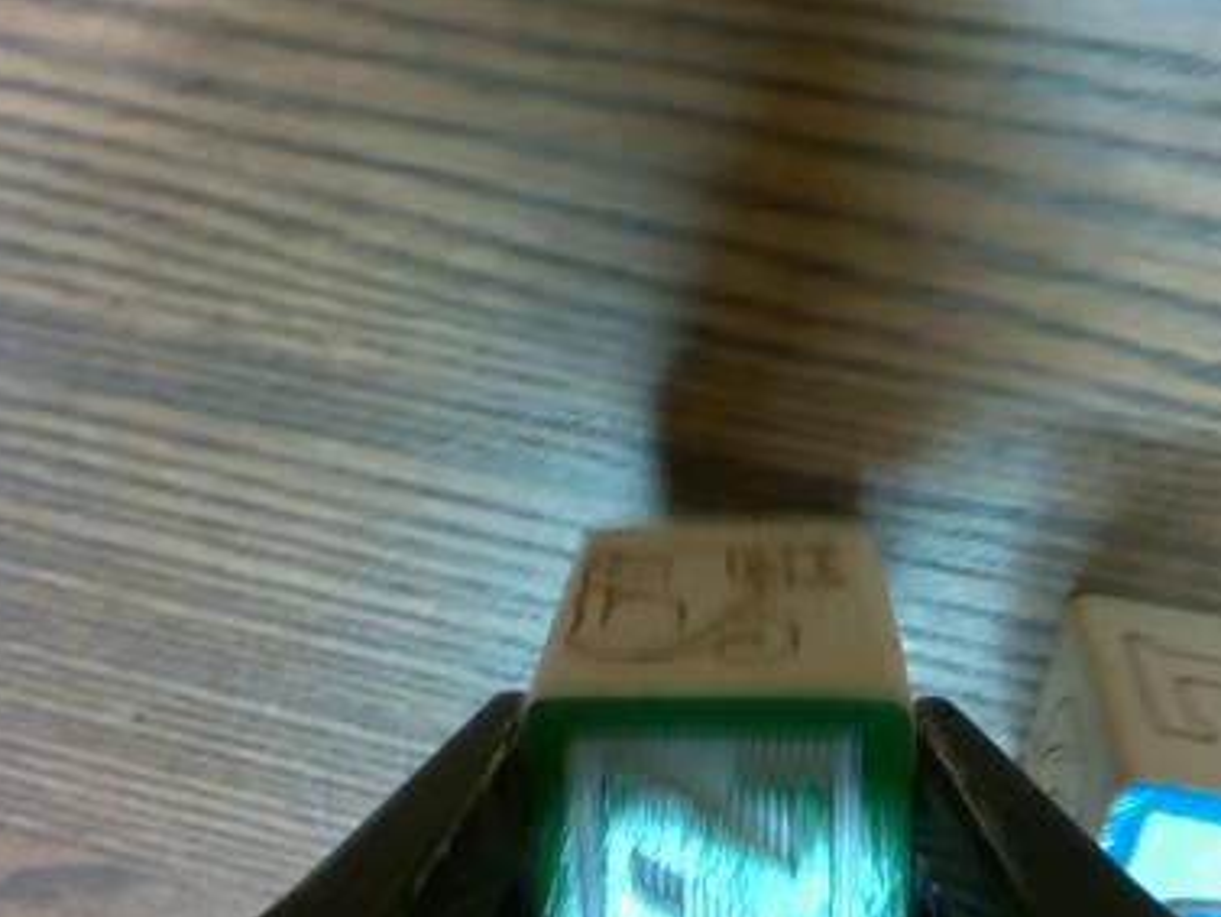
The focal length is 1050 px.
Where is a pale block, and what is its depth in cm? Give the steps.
Position in the image: (714, 610)
Endpoints: (566, 607), (890, 612)
Span in the image = sqrt((890 - 566)^2 + (612 - 607)^2) = 324 px
Actual span ≈ 3.0 cm
Distance from the camera = focal length * actual span / span in the image = 1050 * 3.0 / 324 = 9.7 cm
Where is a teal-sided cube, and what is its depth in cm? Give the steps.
Position in the image: (720, 698)
Endpoints: (526, 738), (911, 738)
Span in the image = 911 - 526 = 385 px
Actual span ≈ 3.1 cm
Distance from the camera = focal length * actual span / span in the image = 1050 * 3.1 / 385 = 8.5 cm
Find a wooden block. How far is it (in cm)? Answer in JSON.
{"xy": [1212, 750], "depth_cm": 9.7}
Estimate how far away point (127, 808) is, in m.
0.16
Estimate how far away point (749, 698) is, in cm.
8.4
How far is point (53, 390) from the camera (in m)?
0.13
